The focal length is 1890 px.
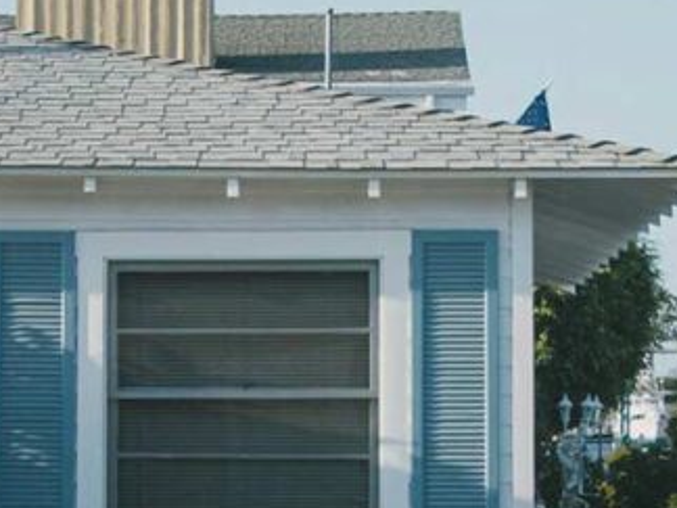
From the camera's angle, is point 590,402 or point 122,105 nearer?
point 122,105

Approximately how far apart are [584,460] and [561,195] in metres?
7.05

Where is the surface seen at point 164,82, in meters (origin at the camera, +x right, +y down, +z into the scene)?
(-1.08, -1.06, 11.81)

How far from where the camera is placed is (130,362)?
34.4 ft

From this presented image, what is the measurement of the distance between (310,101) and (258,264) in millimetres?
1347

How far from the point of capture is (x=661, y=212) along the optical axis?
10862mm

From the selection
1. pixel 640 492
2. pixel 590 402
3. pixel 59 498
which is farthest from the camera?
pixel 590 402

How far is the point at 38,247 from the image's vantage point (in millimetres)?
10327

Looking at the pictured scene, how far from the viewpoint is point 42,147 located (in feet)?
34.1

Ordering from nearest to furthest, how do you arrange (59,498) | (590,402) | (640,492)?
(59,498) < (640,492) < (590,402)

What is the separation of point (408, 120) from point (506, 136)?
2.14 ft

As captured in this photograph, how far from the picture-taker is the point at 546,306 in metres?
24.7

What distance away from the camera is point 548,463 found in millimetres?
18219

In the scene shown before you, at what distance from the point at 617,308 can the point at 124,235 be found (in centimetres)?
1668

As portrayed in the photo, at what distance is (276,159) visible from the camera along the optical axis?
10179 mm

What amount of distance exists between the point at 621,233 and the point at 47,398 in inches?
149

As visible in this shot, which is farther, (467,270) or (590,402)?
(590,402)

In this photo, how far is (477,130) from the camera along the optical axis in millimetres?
10720

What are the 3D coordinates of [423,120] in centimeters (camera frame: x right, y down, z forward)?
(48, -76, 1091)

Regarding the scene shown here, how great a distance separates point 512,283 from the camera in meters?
10.3

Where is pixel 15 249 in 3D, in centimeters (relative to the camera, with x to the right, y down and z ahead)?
(-176, -2, 1033)

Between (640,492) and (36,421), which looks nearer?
(36,421)

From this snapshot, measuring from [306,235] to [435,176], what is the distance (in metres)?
0.79
